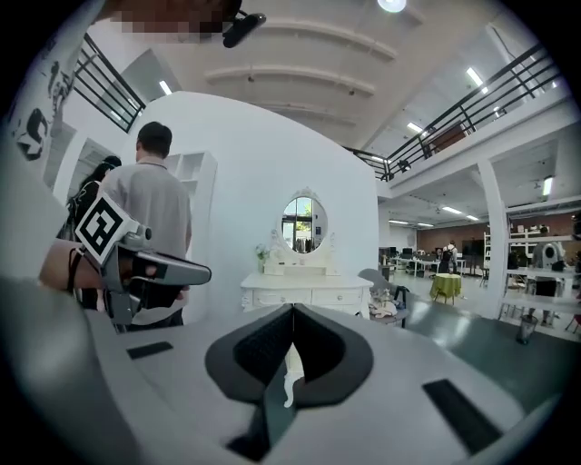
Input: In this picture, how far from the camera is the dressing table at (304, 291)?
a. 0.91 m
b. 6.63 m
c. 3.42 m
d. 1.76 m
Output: a
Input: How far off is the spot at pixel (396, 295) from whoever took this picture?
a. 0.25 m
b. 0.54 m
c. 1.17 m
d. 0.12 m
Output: c
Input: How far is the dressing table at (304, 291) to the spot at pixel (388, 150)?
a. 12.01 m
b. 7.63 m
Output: b
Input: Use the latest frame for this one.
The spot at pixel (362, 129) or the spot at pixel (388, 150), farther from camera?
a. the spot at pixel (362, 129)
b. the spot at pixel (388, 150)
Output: b
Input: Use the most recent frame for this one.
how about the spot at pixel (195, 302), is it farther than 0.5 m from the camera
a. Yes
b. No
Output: a
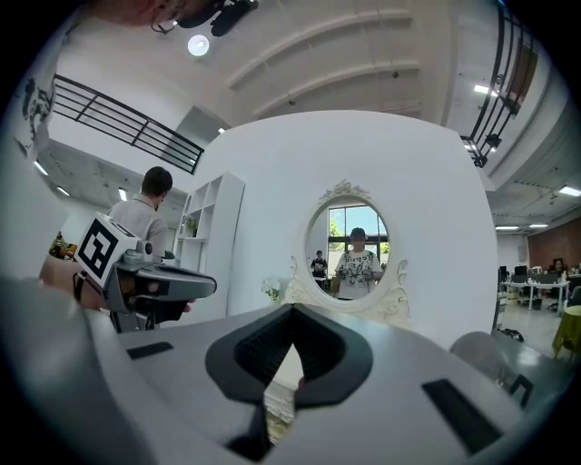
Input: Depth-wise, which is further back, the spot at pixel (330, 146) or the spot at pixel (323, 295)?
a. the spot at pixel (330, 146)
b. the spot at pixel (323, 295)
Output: a
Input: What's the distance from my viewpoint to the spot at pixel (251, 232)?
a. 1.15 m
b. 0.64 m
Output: a
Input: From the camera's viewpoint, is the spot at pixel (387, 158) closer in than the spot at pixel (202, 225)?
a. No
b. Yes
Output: b
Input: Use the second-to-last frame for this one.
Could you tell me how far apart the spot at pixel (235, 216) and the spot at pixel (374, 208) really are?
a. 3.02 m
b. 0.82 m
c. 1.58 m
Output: c
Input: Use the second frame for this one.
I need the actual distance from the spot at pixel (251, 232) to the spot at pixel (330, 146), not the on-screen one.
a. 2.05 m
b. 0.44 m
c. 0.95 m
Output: c
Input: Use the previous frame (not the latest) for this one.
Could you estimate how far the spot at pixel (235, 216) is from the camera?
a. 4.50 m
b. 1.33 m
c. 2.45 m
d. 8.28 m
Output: b
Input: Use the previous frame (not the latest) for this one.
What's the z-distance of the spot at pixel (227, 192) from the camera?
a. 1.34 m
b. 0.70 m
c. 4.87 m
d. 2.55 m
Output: a
